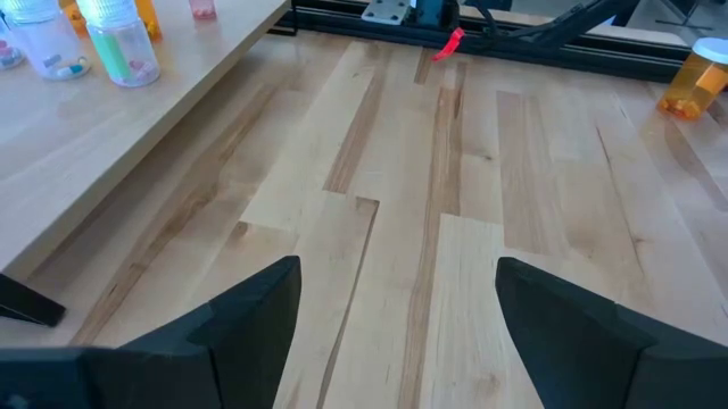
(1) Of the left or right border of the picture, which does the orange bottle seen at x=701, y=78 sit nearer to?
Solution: right
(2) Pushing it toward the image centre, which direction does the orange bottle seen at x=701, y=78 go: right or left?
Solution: left
